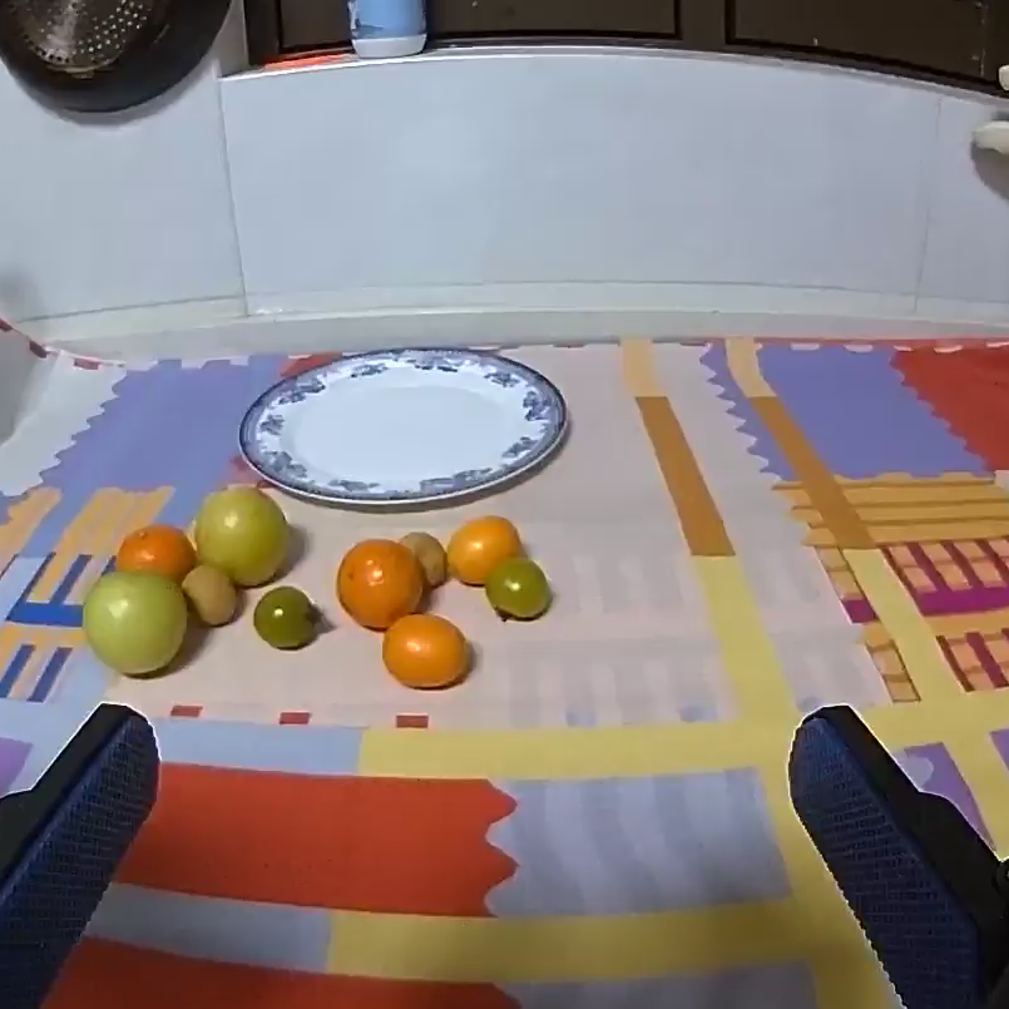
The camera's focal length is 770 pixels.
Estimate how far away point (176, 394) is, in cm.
59.4
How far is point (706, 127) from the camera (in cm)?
53.6
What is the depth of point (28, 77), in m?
0.485
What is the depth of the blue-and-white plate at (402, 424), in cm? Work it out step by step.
Physical size ≈ 21.8 cm
Edge pixels: (241, 428), (565, 428)
Size in the image = 565 - 241 = 324 px
Depth = focal length * physical size / size in the image = 770 * 21.8 / 324 = 51.8 cm
